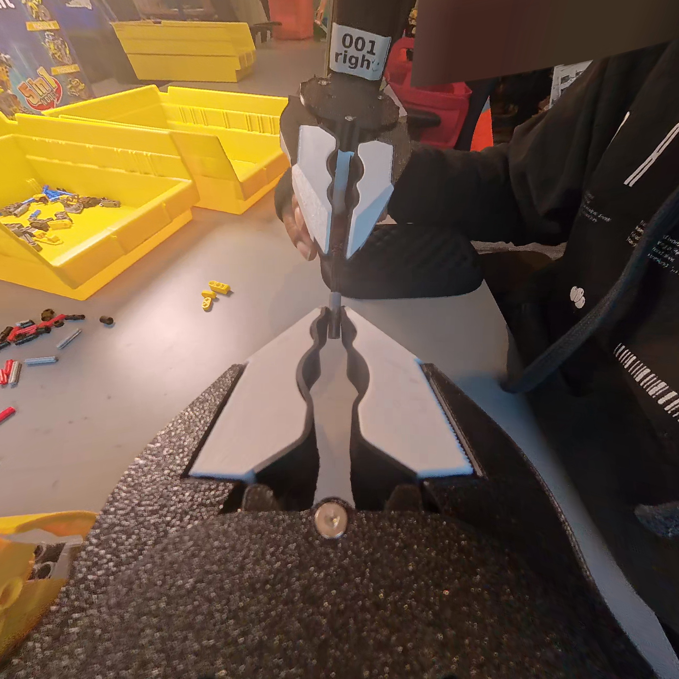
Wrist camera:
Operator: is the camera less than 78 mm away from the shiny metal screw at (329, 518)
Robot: yes
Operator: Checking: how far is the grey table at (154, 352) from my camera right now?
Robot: Approximately 25.7 cm.
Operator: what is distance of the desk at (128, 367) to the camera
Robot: Roughly 24.6 cm.
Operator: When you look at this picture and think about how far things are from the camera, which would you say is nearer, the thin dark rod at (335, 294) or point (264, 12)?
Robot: It looks like the thin dark rod at (335, 294) is nearer.
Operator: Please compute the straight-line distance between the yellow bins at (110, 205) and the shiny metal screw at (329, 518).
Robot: approx 55.1 cm
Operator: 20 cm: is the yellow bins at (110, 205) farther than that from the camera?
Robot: yes
